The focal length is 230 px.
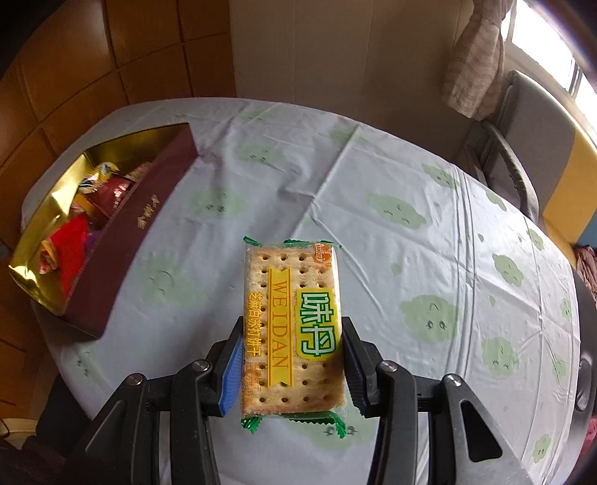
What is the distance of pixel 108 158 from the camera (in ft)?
0.95

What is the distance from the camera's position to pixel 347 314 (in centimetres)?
17.2

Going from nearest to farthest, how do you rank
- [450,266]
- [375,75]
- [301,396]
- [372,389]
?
[372,389] → [301,396] → [450,266] → [375,75]

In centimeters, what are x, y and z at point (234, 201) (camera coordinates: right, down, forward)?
(-6.2, -6.2, 23.0)

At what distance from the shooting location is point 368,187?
24.8 cm

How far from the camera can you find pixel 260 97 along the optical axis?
1.19 metres

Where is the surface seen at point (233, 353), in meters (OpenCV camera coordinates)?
(-0.025, 0.038, 0.087)

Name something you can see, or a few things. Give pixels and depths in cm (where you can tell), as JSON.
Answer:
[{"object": "table", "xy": [410, 231], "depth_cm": 21.8}, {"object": "clear-wrapped rectangular cracker packet", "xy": [292, 328]}, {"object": "gold-lined box", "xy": [122, 239], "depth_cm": 17.0}]

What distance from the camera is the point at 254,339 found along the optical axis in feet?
0.33

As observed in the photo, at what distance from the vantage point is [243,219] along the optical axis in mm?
217

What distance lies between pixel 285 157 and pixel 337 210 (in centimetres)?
10.8

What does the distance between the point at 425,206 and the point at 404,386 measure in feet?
0.79

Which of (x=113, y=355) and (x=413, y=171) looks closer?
(x=113, y=355)

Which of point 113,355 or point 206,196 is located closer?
point 113,355

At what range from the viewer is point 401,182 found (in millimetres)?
257

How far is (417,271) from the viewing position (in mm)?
195

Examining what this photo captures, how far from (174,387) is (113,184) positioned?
254 mm

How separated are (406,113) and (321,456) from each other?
4.327 feet
